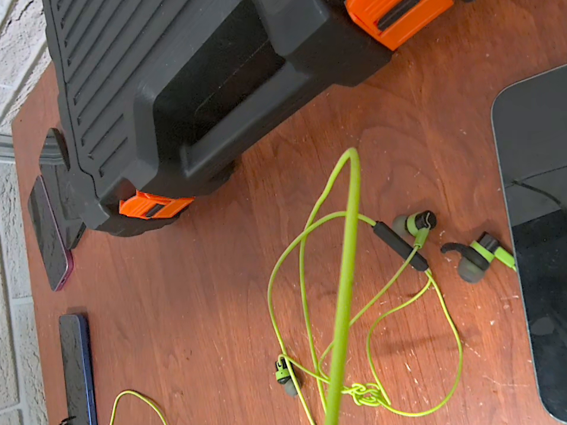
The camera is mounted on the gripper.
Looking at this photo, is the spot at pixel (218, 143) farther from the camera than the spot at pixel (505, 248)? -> Yes.
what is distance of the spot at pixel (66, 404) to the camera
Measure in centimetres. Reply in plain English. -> The camera is 57.4cm from the spot at pixel (66, 404).
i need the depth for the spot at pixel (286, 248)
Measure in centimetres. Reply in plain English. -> It's 28.6cm away.
